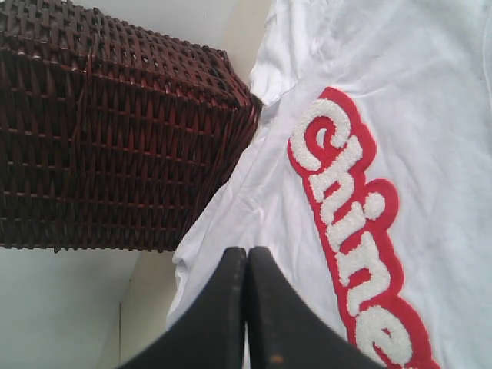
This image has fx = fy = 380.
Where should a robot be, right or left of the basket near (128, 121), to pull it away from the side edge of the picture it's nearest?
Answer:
right
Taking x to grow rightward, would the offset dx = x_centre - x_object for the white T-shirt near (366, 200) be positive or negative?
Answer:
negative
